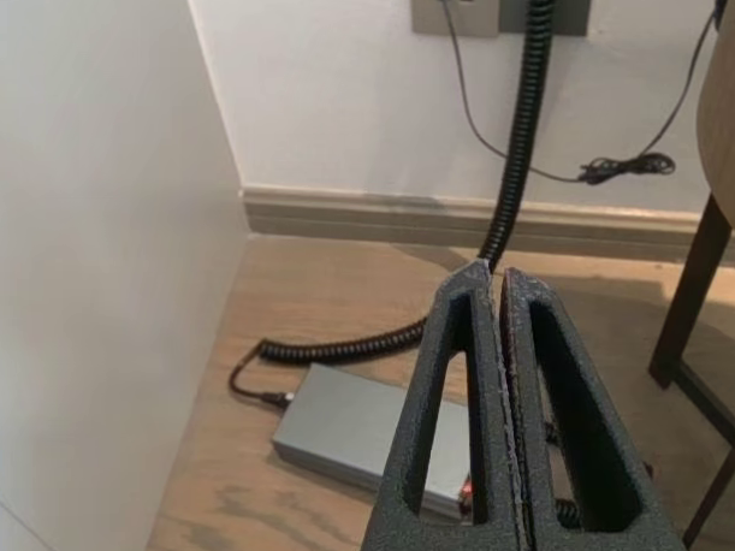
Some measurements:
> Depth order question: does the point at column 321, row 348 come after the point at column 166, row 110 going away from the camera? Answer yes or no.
Yes.
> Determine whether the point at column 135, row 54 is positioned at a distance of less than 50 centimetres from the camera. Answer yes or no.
No.
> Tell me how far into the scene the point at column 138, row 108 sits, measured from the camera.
71.5 centimetres.
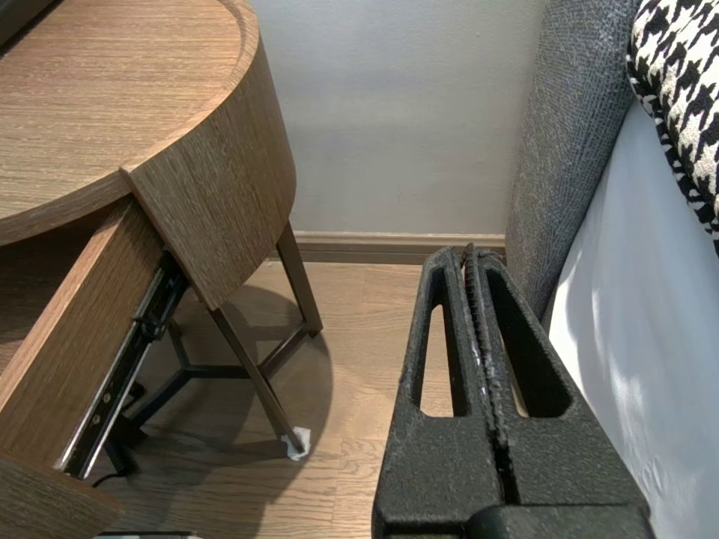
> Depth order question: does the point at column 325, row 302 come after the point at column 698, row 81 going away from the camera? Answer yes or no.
Yes.
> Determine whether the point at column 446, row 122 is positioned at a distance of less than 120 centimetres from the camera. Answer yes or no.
Yes.
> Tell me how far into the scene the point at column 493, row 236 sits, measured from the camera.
89.4 centimetres.
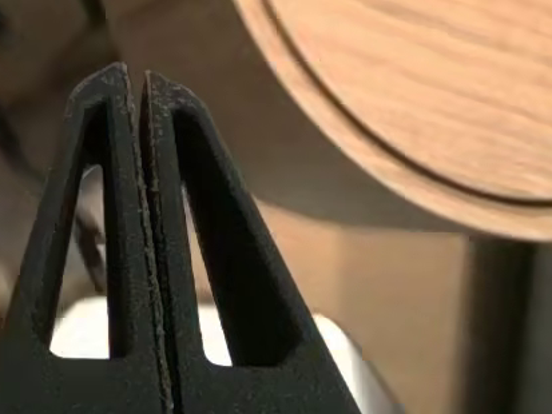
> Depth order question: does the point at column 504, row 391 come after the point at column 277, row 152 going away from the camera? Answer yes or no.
Yes.
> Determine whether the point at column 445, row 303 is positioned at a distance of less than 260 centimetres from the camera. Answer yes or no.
Yes.
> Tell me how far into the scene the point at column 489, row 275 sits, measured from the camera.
118.8 centimetres.
